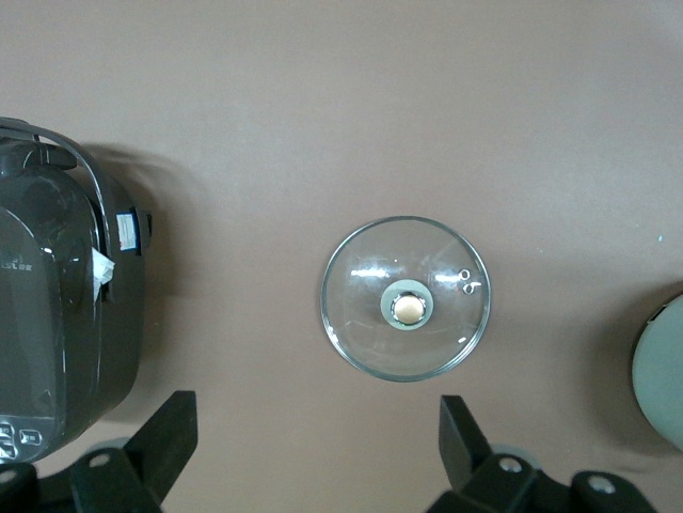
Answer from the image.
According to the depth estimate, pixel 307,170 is 57.8 centimeters from the camera.
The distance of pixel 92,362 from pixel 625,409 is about 71.3 centimeters.
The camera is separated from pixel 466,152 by 56.3 centimeters.
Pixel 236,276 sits 59.9 centimeters from the camera.
